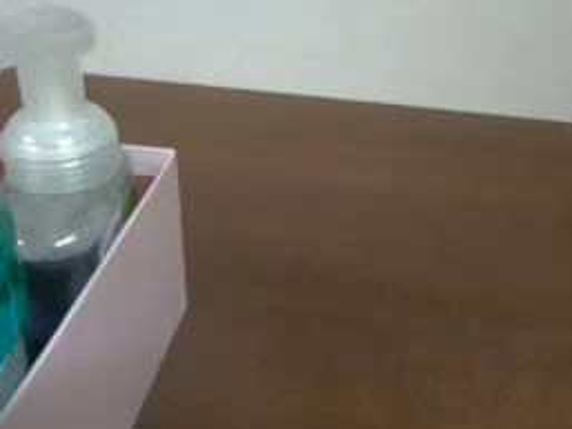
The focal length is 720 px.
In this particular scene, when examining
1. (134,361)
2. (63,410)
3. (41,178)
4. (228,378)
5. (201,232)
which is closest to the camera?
(63,410)

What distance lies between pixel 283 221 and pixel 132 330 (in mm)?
172

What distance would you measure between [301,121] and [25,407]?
40.2 cm

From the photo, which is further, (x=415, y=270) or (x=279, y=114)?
(x=279, y=114)

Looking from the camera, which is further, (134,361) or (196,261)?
(196,261)

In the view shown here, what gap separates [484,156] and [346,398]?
0.888ft

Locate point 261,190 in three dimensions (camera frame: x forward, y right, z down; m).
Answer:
(0.488, -0.015, -0.017)

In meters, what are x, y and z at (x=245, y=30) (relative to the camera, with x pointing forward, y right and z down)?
(0.609, -0.033, -0.157)

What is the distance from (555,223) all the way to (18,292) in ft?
1.14

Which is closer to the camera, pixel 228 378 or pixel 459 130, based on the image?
pixel 228 378

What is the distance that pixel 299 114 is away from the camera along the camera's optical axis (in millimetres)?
596

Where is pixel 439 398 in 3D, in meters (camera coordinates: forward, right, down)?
(0.331, 0.071, 0.084)

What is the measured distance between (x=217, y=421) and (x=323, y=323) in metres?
0.08

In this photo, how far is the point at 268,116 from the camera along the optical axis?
1.937ft

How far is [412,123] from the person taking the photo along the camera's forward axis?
0.58 meters

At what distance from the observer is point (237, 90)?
0.64 m

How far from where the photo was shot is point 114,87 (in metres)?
0.63

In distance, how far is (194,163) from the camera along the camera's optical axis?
520 millimetres

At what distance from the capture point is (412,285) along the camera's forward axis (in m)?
0.40

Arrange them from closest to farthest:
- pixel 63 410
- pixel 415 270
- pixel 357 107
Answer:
1. pixel 63 410
2. pixel 415 270
3. pixel 357 107

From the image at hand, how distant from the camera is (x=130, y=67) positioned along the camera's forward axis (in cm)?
65.0

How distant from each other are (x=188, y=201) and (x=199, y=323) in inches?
4.75

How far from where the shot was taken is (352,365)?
0.35 m
